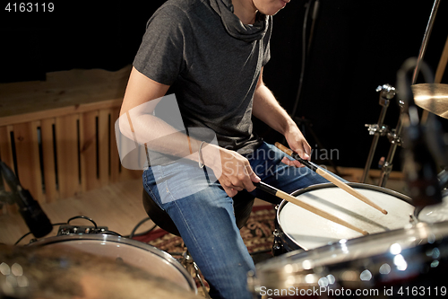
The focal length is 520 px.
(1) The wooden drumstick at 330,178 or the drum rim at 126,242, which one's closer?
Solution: The drum rim is closer.
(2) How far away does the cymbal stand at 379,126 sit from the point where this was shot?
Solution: The cymbal stand at 379,126 sits about 2.03 meters away.
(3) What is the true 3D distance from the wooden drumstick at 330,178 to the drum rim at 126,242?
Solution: Straight line: 0.59 meters.
